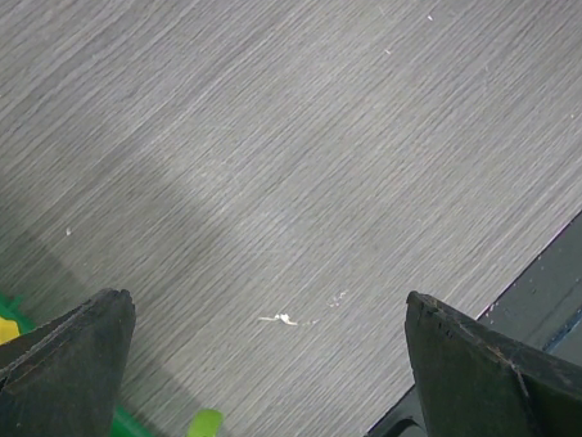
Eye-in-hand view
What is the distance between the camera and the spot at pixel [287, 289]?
29.5 cm.

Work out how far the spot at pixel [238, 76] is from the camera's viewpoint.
27.4 cm.

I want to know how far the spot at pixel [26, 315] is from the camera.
25.1 cm.

